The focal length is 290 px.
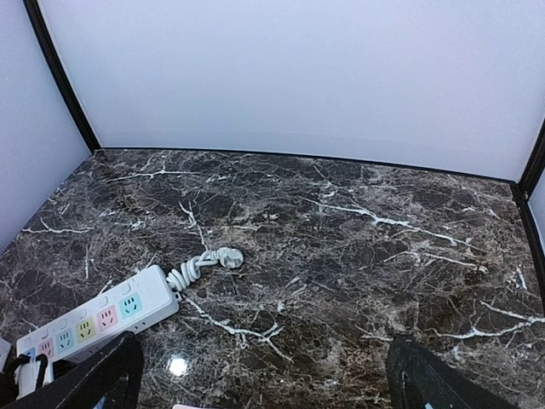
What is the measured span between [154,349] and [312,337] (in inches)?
8.22

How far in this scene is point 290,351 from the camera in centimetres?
32.0

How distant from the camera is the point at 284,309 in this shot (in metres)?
0.363

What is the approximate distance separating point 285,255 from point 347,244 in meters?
0.093

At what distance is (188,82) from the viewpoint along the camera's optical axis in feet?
1.931

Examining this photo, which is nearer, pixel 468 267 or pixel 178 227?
pixel 468 267

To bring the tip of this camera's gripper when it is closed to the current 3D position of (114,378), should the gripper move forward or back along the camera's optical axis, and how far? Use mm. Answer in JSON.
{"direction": "back", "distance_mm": 21}

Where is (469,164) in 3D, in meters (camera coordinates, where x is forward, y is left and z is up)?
(0.490, -0.417, 0.082)

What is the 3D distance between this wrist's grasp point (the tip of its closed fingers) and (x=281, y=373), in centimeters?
25.4

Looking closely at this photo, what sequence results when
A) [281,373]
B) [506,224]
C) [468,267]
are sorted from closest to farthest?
[281,373]
[468,267]
[506,224]

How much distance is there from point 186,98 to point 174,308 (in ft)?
1.514

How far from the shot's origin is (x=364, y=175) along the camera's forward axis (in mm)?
526

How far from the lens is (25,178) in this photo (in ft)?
2.091

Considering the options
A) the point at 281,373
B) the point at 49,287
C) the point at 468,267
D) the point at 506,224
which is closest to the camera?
the point at 281,373

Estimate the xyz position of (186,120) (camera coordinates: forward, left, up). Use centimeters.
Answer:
(66.7, 18.7, 20.4)

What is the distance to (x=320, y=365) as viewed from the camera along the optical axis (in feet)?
0.990

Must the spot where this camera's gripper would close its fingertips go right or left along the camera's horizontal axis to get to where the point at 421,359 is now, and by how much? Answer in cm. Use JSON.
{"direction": "right", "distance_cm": 4.7}

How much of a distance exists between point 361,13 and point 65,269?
2.308 ft

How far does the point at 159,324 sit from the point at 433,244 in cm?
41.8

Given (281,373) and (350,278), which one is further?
(350,278)

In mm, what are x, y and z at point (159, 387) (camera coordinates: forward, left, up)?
(302, 132, -228)

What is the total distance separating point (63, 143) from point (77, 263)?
48.9cm

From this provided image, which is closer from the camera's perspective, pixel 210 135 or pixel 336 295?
pixel 336 295

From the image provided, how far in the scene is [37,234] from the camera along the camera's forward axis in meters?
0.563

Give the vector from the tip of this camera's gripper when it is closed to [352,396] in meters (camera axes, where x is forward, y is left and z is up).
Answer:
(0.174, -0.097, -0.160)

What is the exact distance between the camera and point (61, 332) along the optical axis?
0.336 meters

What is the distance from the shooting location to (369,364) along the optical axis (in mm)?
290
